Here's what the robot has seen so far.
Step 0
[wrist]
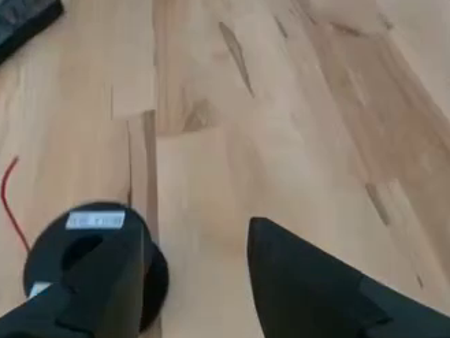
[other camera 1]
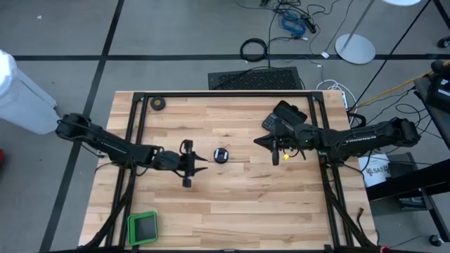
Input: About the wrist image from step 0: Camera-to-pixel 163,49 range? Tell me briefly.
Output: 36.7 cm or so.
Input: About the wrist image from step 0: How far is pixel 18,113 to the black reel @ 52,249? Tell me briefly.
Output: About 18.0 cm.
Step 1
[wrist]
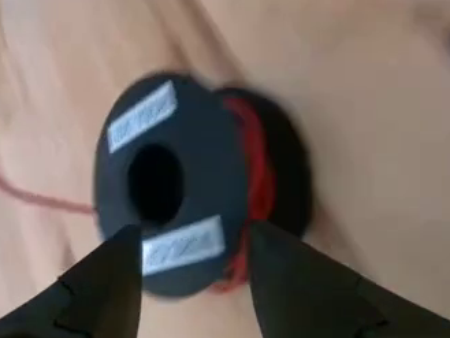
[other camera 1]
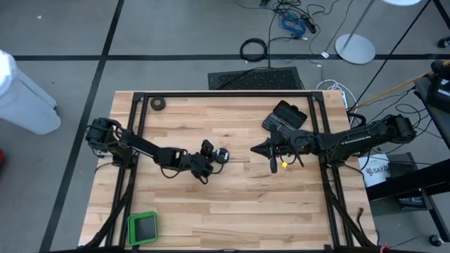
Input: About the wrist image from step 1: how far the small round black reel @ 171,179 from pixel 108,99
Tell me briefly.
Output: Around 8.0 cm, point to point.
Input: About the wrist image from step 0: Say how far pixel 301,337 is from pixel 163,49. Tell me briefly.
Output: Close to 32.1 cm.
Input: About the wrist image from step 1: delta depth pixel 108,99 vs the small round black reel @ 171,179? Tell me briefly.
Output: Around 6.0 cm, I think.
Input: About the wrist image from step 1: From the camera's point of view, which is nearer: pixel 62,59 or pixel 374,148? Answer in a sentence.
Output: It's pixel 374,148.
